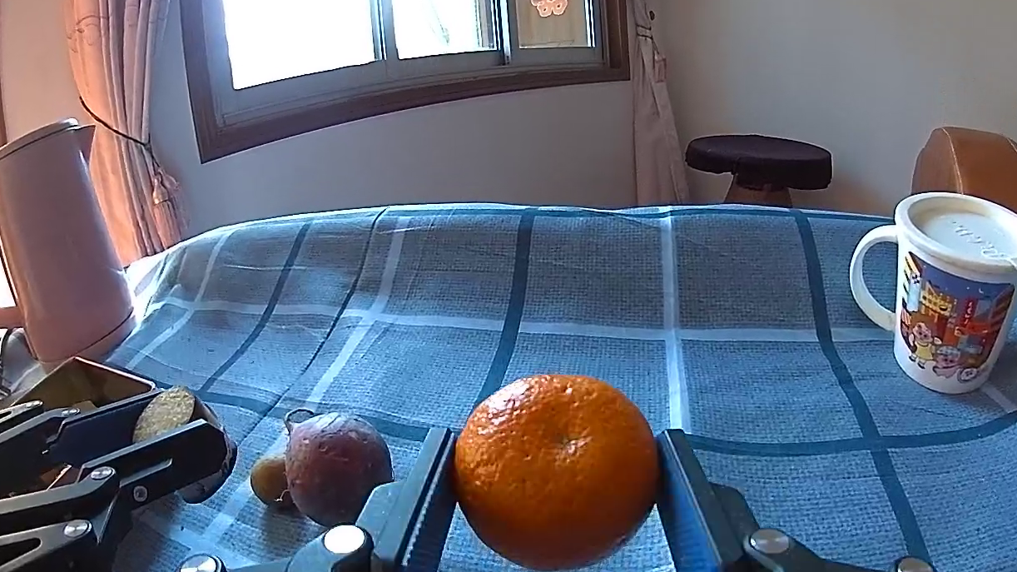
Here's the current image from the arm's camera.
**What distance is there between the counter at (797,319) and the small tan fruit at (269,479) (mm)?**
roughly 322mm

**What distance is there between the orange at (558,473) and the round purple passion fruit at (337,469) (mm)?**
roughly 120mm

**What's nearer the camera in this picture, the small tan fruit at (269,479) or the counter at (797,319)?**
the small tan fruit

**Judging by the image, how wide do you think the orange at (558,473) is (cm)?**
roughly 4.4cm

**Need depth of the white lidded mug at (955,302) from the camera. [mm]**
roughly 209mm

